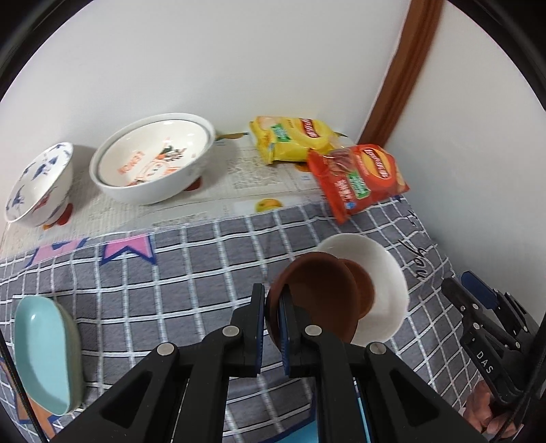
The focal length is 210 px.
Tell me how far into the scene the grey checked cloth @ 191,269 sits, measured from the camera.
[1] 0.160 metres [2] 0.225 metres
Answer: 2
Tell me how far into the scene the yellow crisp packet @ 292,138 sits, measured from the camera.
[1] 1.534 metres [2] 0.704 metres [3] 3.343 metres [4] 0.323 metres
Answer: 4
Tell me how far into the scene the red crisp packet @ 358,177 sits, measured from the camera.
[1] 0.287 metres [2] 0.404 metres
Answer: 1
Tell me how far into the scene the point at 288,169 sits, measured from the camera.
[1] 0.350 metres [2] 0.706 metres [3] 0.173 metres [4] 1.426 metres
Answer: 1
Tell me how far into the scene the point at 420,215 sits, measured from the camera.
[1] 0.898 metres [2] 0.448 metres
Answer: 2
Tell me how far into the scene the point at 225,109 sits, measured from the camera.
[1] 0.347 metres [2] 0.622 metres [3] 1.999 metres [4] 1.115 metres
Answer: 1
